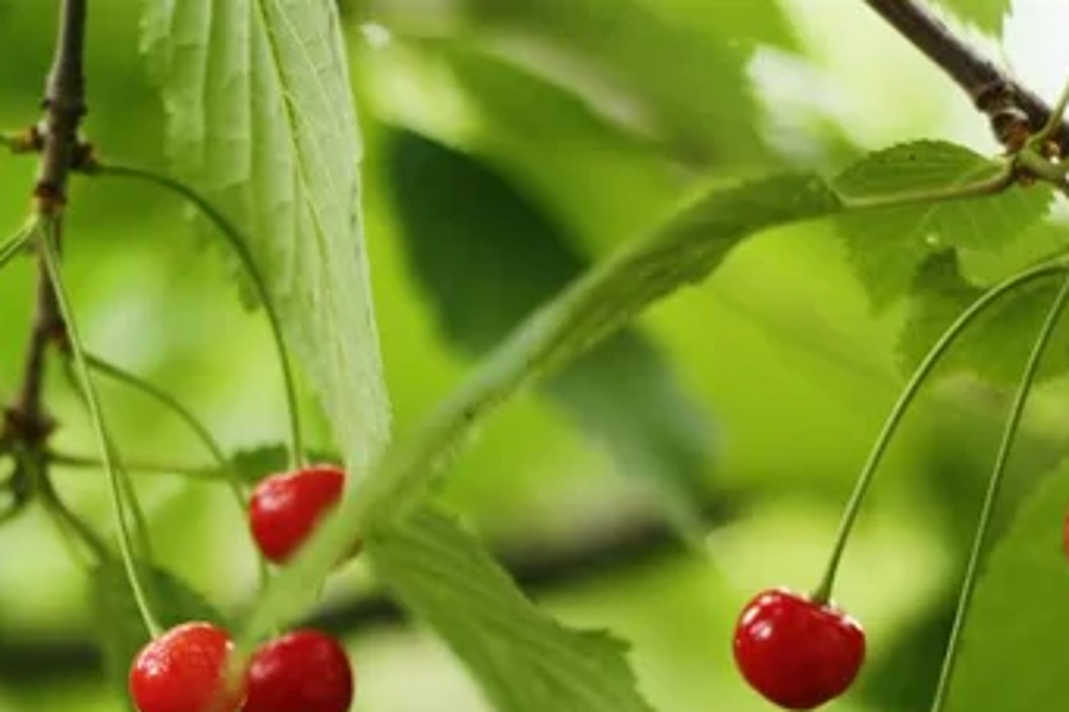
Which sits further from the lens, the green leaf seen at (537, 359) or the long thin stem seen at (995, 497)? The long thin stem.
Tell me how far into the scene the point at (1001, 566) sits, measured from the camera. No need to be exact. 36 cm.
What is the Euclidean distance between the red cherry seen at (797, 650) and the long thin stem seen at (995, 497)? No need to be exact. 3 cm.
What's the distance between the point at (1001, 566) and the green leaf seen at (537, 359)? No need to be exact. 10 cm.
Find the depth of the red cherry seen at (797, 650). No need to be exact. 33 cm.
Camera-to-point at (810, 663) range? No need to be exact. 33 cm.
